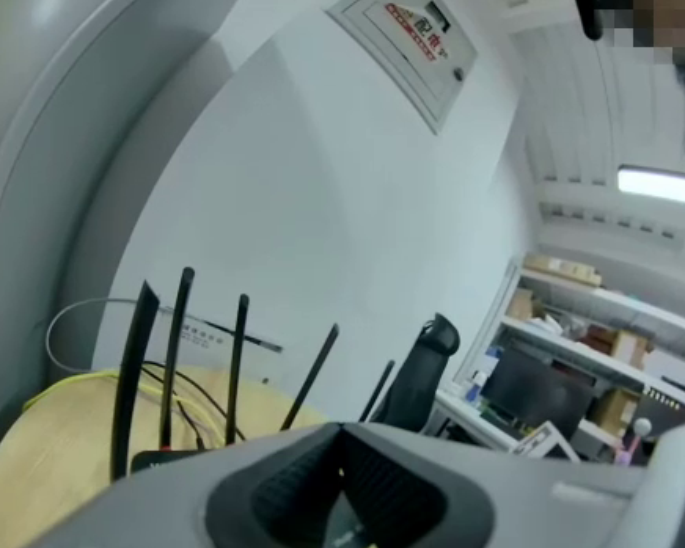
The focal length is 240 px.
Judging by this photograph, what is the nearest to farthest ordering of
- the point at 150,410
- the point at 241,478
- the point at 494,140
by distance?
the point at 241,478
the point at 150,410
the point at 494,140

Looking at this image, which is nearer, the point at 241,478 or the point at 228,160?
the point at 241,478

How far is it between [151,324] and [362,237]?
1.712 feet

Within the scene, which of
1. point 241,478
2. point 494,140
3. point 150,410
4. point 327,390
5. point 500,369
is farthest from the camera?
point 500,369

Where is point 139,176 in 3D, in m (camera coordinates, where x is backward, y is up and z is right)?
(-0.382, 0.215, -0.410)

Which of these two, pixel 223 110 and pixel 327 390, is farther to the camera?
pixel 327 390

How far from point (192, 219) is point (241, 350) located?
0.305m

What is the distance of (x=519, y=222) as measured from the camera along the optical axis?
5.090 feet

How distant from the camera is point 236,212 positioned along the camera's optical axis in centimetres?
42.8

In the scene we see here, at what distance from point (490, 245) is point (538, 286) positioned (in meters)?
0.597

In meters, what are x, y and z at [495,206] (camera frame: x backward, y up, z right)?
(-1.296, 0.423, 0.913)

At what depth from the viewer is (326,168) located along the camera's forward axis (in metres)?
0.505

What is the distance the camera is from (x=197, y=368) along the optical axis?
1.257 feet

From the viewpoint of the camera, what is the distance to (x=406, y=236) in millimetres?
668

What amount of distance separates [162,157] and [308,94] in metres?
0.319

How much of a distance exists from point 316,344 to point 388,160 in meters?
0.506

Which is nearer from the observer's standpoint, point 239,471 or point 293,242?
point 239,471

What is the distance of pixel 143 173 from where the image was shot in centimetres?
37.7

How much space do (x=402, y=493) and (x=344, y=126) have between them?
0.606m

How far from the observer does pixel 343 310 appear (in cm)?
60.3

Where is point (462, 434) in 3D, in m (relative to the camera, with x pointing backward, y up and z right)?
(-1.163, -0.948, 0.751)

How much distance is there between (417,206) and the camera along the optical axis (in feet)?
2.194

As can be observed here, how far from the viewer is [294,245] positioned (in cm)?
50.3
